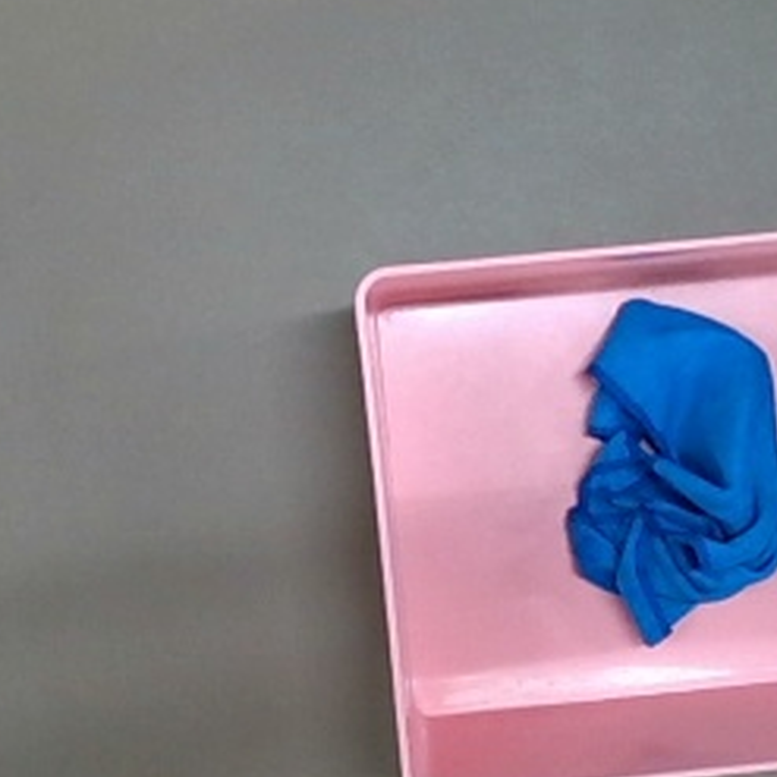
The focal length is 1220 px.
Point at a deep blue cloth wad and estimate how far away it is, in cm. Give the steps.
Pixel: (677, 520)
Edges: (659, 641), (707, 317)
Span in the image = sqrt((707 - 659)**2 + (641 - 317)**2) = 328 px
Physical span ~ 16.4 cm
Depth = focal length * physical span / span in the image = 1220 * 16.4 / 328 = 61.0 cm
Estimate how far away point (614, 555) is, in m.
0.617
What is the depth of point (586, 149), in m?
0.609
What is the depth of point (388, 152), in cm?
60.9
